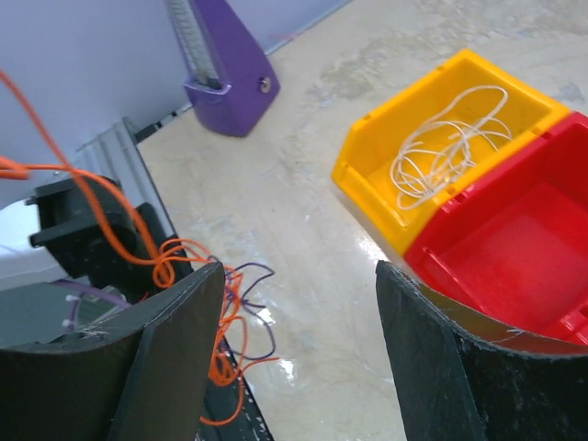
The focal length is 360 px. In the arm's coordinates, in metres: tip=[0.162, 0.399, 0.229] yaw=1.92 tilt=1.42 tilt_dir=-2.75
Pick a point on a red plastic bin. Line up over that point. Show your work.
Red plastic bin: pixel (503, 248)
Spot straight below the gripper: (367, 362)
Offset right in the image ≈ 0.135 m
Offset up in the image ≈ 0.092 m
Image right, in the arm's axes = (cos(yaw), sin(yaw)) = (cos(1.92), sin(1.92)) = (-0.342, 0.940)
Image up, in the arm's axes = (-sin(yaw), cos(yaw)) = (-0.940, -0.342)
Move = offset right × image right + offset up × image up = 0.135 × (-0.342, 0.940) + 0.092 × (-0.940, -0.342) = (-0.133, 0.095) m
Goal = tip + move = (0.162, 0.399) + (-0.133, 0.095) = (0.029, 0.494) m
Length of the move = √((-0.133)² + 0.095²) = 0.163 m
Lined up to begin with (within 0.02 m)? 0.163 ≥ 0.02, so no
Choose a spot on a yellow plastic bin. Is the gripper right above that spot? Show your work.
Yellow plastic bin: pixel (374, 140)
Spot straight below the gripper: (367, 362)
Offset right in the image ≈ 0.033 m
Offset up in the image ≈ 0.207 m
Image right, in the arm's axes = (cos(yaw), sin(yaw)) = (cos(1.92), sin(1.92)) = (-0.342, 0.940)
Image up, in the arm's axes = (-sin(yaw), cos(yaw)) = (-0.940, -0.342)
Move = offset right × image right + offset up × image up = 0.033 × (-0.342, 0.940) + 0.207 × (-0.940, -0.342) = (-0.206, -0.040) m
Goal = tip + move = (0.162, 0.399) + (-0.206, -0.040) = (-0.044, 0.359) m
Length of the move = √((-0.206)² + (-0.040)²) = 0.210 m
Lined up (within 0.02 m)? 0.210 ≥ 0.02, so no
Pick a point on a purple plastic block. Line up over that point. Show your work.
Purple plastic block: pixel (230, 110)
Spot straight below the gripper: (367, 362)
Offset right in the image ≈ -0.139 m
Offset up in the image ≈ 0.300 m
Image right, in the arm's axes = (cos(yaw), sin(yaw)) = (cos(1.92), sin(1.92)) = (-0.342, 0.940)
Image up, in the arm's axes = (-sin(yaw), cos(yaw)) = (-0.940, -0.342)
Move = offset right × image right + offset up × image up = -0.139 × (-0.342, 0.940) + 0.300 × (-0.940, -0.342) = (-0.234, -0.233) m
Goal = tip + move = (0.162, 0.399) + (-0.234, -0.233) = (-0.072, 0.166) m
Length of the move = √((-0.234)² + (-0.233)²) = 0.330 m
Lined up to begin with (within 0.02 m)? 0.330 ≥ 0.02, so no
